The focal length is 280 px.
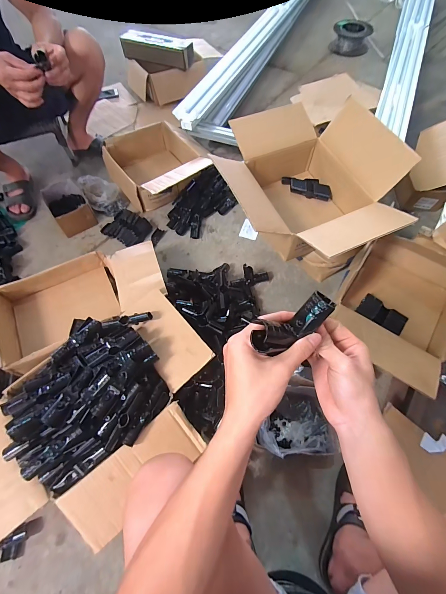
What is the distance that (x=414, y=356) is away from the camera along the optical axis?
0.67 meters

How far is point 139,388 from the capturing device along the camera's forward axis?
0.63 m

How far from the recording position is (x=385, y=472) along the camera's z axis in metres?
0.31

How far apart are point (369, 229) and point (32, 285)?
38.60 inches

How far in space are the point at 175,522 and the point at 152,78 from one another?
1.76m

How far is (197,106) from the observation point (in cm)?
115.7

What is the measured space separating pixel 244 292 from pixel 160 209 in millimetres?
521

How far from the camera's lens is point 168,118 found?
145.5 cm

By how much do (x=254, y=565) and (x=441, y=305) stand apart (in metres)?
0.83

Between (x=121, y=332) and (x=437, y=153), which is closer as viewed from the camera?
(x=121, y=332)

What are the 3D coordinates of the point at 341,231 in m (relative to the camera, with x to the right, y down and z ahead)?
(0.297, -0.164, 0.707)

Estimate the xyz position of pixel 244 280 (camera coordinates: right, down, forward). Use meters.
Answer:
(0.071, -0.054, 0.954)

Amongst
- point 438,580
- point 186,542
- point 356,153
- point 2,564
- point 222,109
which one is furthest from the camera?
point 222,109

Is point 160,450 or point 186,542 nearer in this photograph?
point 186,542

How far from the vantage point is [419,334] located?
0.81 m

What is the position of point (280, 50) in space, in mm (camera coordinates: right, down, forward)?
(350, -1509, 1721)

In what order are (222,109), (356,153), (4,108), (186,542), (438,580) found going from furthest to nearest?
(222,109) > (4,108) > (356,153) > (438,580) > (186,542)

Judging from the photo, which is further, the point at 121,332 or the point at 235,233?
the point at 235,233

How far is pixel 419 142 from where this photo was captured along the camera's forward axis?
111.2 centimetres

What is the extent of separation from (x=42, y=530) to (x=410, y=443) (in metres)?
0.90

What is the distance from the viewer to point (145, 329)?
0.74 metres

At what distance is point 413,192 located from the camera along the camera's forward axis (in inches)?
40.93

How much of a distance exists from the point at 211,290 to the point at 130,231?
437mm
